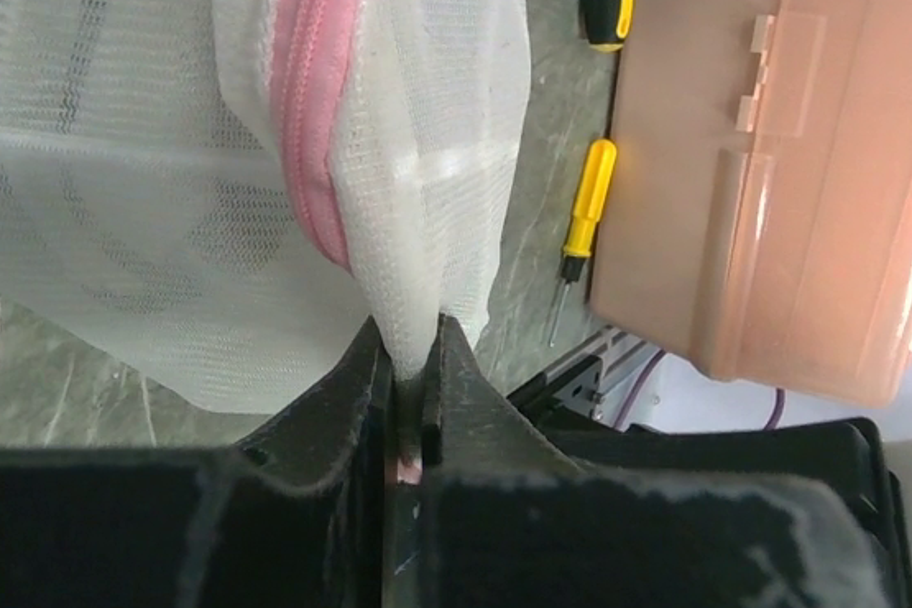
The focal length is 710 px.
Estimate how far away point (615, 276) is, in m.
0.516
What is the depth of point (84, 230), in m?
0.148
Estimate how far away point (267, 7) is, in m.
0.113
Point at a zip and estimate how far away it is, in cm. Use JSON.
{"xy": [316, 74], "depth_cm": 11.1}
